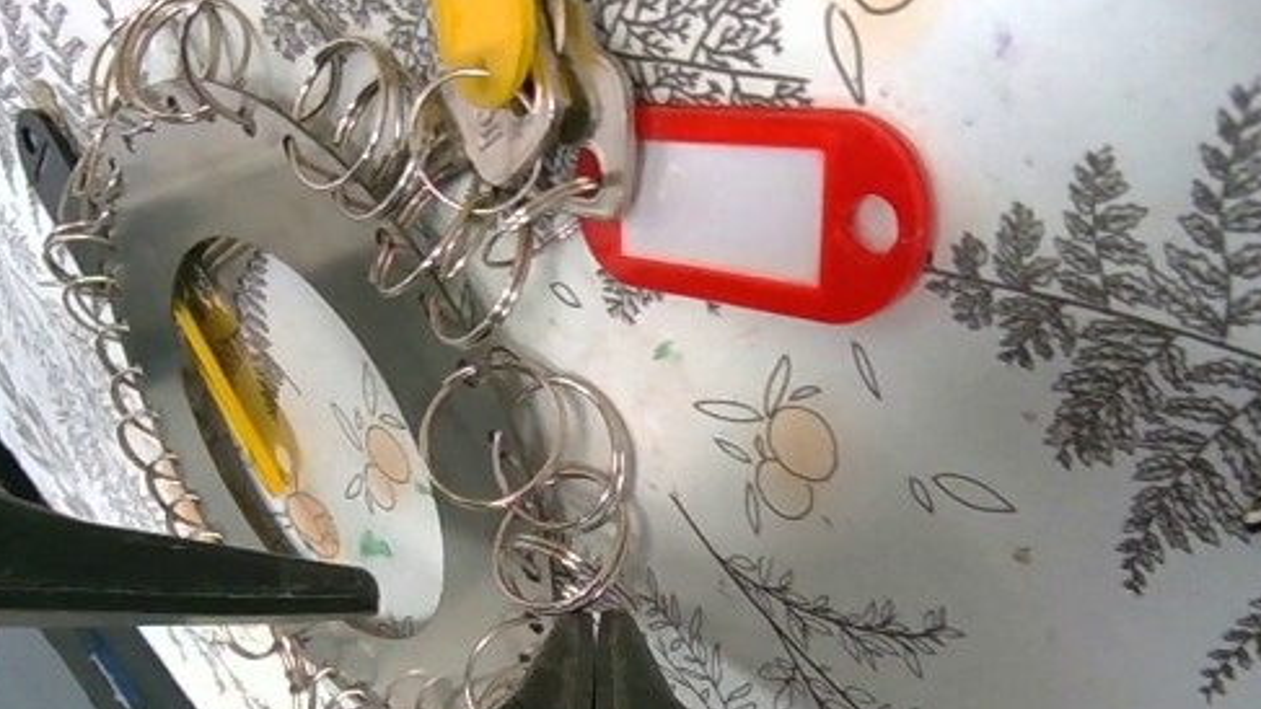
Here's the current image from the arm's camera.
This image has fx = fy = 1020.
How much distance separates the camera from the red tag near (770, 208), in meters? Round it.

0.11

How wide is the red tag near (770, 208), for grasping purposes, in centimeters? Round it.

2

